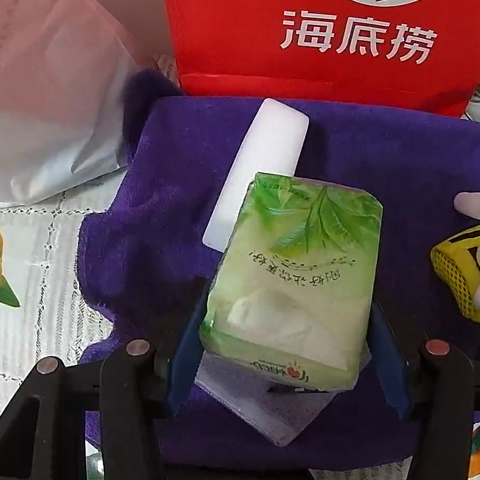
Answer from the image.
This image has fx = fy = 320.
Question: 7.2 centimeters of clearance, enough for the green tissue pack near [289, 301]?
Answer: Yes.

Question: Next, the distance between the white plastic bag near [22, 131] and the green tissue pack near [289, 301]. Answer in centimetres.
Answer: The real-world distance between the white plastic bag near [22, 131] and the green tissue pack near [289, 301] is approximately 15.5 centimeters.

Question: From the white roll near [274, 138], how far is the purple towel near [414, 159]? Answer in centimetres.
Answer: Straight-line distance, the white roll near [274, 138] to the purple towel near [414, 159]: 12.2 centimeters.

